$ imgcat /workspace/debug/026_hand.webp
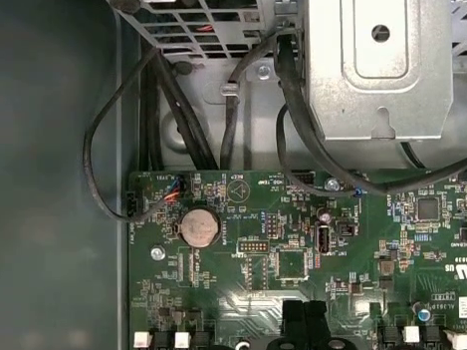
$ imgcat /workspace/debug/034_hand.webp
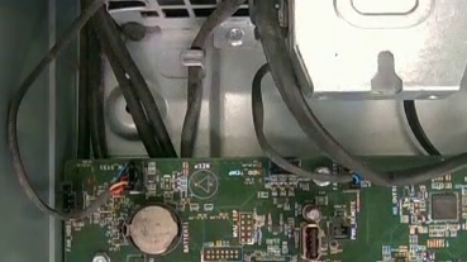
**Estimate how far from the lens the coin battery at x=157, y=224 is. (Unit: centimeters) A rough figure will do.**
It's 21 centimeters away.

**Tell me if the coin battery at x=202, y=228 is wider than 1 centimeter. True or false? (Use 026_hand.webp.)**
true

